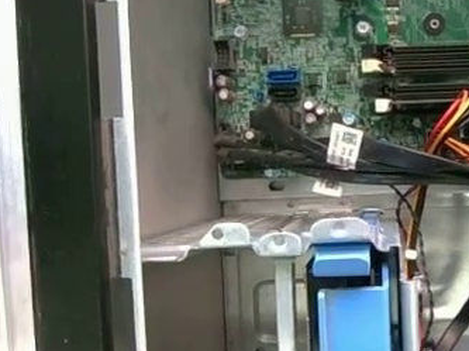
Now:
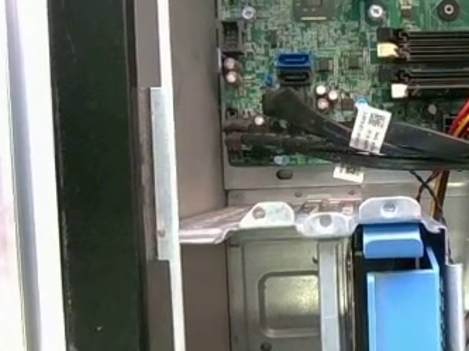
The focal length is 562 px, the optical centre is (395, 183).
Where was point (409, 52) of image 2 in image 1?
[394, 67]
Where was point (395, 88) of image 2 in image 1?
[378, 102]
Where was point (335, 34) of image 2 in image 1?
[324, 50]
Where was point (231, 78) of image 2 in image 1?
[223, 94]
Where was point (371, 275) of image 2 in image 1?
[321, 292]
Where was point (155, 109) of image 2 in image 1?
[118, 137]
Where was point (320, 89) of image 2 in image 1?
[308, 104]
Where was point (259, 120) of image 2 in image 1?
[250, 135]
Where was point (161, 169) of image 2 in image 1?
[124, 193]
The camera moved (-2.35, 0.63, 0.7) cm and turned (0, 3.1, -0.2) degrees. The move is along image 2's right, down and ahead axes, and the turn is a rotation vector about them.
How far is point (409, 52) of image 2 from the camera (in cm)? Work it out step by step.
Match in image 1: (394, 67)
Lens distortion: small
Corrected for the turn = (394, 67) rotated by (0, -3.1, 0.2) degrees = (364, 67)
Parallax in x = 364 - 409 = -45 px
Pixels from centre = 364 - 395 = -31 px
Depth = (focal length * move right - pixels from centre * move ahead) / parallax = (562 * (-2.35) - (-31) * 0.7) / (-45) = (-1320.7 - (-21.7)) / (-45) = -1299 / (-45) = 28.9 cm
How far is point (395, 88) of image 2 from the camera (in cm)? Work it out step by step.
Match in image 1: (378, 102)
Lens distortion: small
Corrected for the turn = (378, 102) rotated by (0, -3.1, 0.2) degrees = (348, 102)
Parallax in x = 348 - 395 = -47 px
Pixels from centre = 348 - 395 = -47 px
Depth = (focal length * move right - pixels from centre * move ahead) / parallax = (562 * (-2.35) - (-47) * 0.7) / (-47) = (-1320.7 - (-32.9)) / (-47) = -1287.8 / (-47) = 27.4 cm
